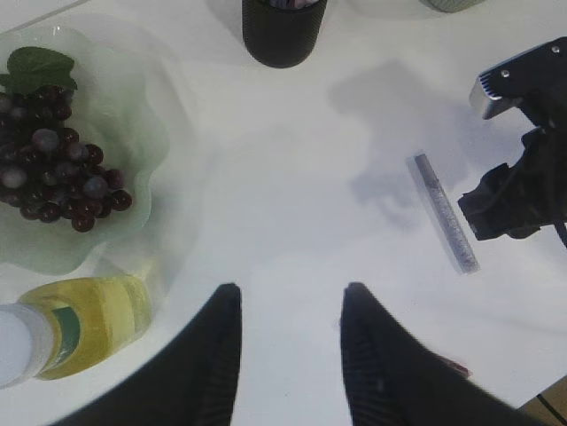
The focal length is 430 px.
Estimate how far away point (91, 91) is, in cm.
42.9
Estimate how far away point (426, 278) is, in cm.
44.2
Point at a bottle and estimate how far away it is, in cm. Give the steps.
Location: (66, 326)
Edges: (63, 280), (79, 371)
Apparent size = √((79 − 63)² + (371 − 280)²) = 92 px
Real size ≈ 5.9 cm
Distance from the camera = focal length × real size ÷ apparent size = 430 × 5.9 ÷ 92 = 27.6 cm
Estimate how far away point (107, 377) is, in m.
0.40
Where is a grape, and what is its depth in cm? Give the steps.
Location: (44, 138)
Edges: (45, 129), (45, 152)
Apparent size = 152 − 129 = 23 px
Real size ≈ 1.8 cm
Distance from the camera = focal length × real size ÷ apparent size = 430 × 1.8 ÷ 23 = 33.7 cm
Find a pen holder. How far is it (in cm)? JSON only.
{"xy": [280, 35], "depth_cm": 40.6}
